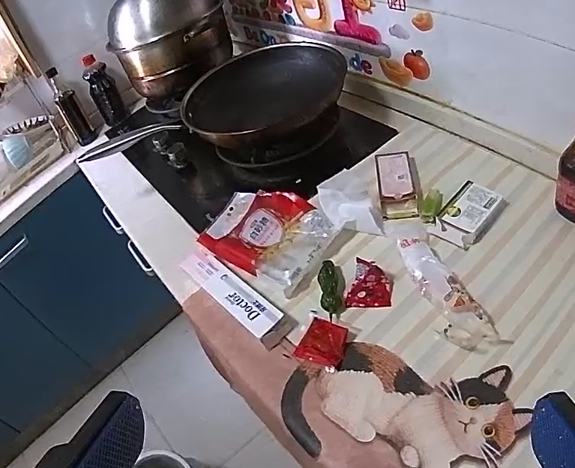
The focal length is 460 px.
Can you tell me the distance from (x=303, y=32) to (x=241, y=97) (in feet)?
0.827

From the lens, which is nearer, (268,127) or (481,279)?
(481,279)

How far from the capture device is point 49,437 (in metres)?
1.481

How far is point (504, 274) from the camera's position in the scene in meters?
0.565

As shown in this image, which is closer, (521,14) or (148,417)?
(521,14)

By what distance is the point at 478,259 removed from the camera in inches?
23.42

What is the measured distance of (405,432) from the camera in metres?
0.478

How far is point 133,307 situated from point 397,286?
1.151 meters

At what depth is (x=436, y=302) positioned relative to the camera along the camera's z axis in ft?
1.869

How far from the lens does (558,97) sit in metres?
0.569

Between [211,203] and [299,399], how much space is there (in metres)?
0.423

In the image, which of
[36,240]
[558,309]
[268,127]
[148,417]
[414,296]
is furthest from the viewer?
[148,417]

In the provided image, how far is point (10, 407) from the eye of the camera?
52.99 inches

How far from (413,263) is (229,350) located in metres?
0.276

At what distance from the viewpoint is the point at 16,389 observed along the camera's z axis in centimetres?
133.5

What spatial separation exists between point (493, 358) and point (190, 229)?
1.787 feet

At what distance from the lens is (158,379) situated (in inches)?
60.62

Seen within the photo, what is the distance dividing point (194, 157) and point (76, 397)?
1096mm

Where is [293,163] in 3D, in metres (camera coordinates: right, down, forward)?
(0.010, -0.126, 0.840)

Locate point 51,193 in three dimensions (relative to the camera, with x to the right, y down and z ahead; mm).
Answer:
(-649, -119, 1171)

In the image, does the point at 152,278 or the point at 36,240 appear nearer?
the point at 36,240

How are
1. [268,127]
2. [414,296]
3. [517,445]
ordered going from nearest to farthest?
[517,445] → [414,296] → [268,127]

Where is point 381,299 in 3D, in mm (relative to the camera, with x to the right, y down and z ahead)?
(121, 85, 599)
